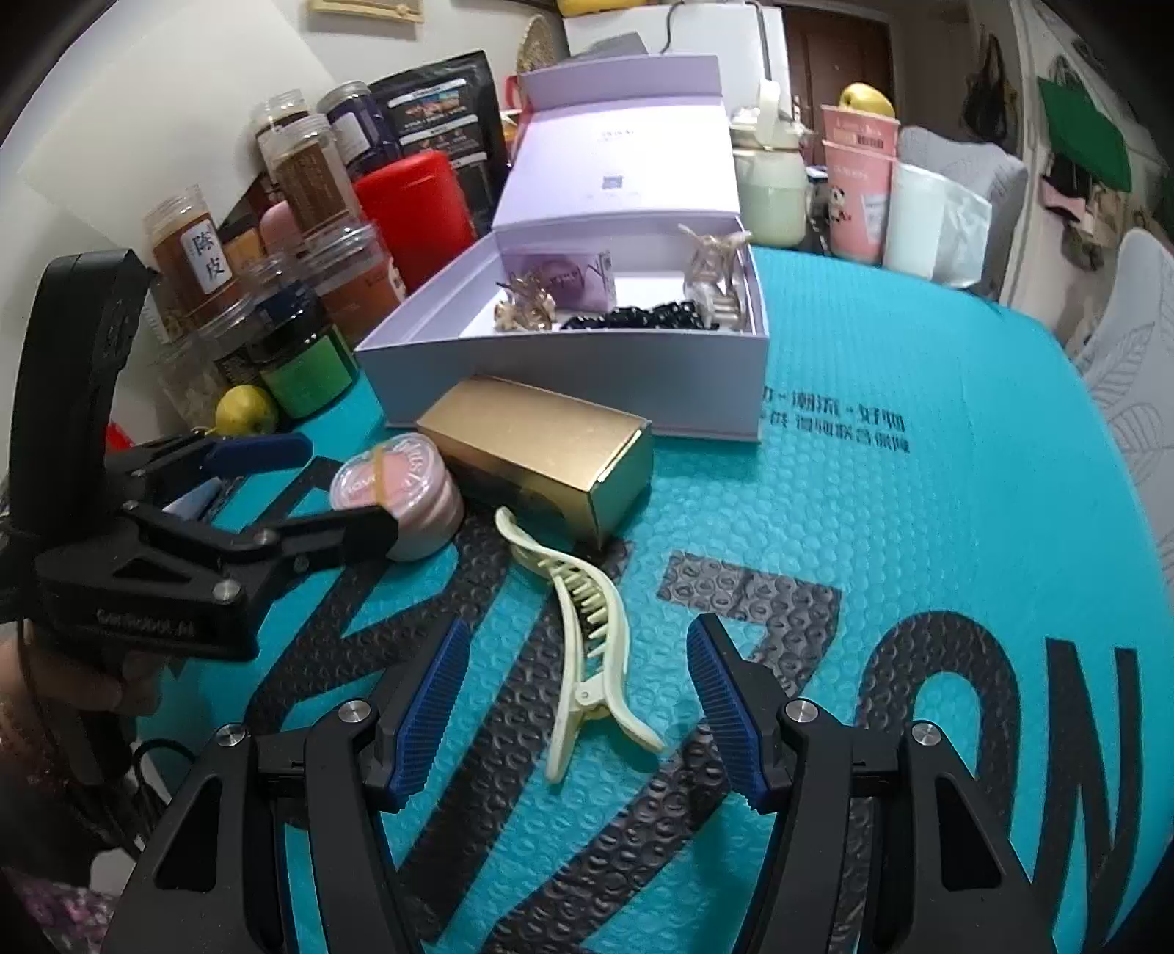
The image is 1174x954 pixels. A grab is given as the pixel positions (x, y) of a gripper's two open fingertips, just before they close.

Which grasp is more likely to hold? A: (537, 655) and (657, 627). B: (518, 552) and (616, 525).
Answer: A

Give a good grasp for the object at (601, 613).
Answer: [[536, 636], [651, 604]]

